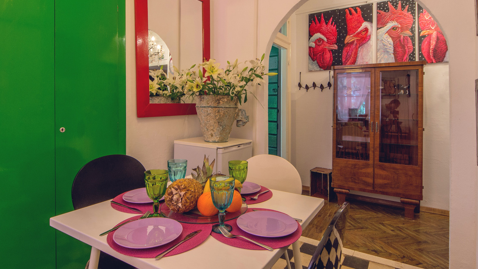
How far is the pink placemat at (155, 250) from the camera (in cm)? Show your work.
Edge pixels: (108, 245), (211, 232)
Actual span: about 32.5 cm
Apparent span = sqrt((211 - 108)^2 + (245 - 232)^2) = 104 px
Focal length: about 290 px
Depth = focal length * actual span / apparent span = 290 * 32.5 / 104 = 90.6 cm
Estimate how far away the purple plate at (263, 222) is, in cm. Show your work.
Edge pixels: (237, 223), (297, 224)
Actual span: about 22.1 cm
Apparent span = sqrt((297 - 237)^2 + (224 - 223)^2) = 60 px
Depth = focal length * actual span / apparent span = 290 * 22.1 / 60 = 106.8 cm
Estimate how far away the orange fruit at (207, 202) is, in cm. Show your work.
Edge pixels: (203, 192), (213, 215)
Actual span: about 9.8 cm
Apparent span = sqrt((213 - 203)^2 + (215 - 192)^2) = 25 px
Depth = focal length * actual span / apparent span = 290 * 9.8 / 25 = 113.7 cm
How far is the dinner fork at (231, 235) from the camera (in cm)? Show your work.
Edge pixels: (215, 226), (271, 250)
Actual span: about 20.8 cm
Apparent span = sqrt((271 - 215)^2 + (250 - 226)^2) = 61 px
Depth = focal length * actual span / apparent span = 290 * 20.8 / 61 = 98.9 cm
